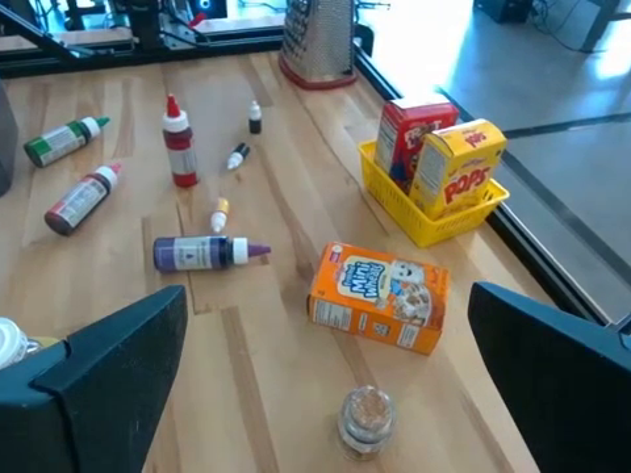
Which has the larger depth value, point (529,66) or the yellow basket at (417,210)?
Point (529,66).
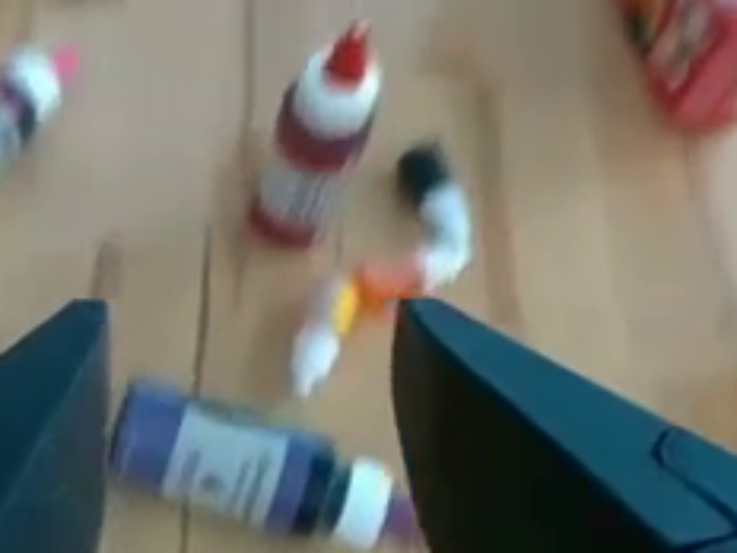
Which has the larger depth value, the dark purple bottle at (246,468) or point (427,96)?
Point (427,96).
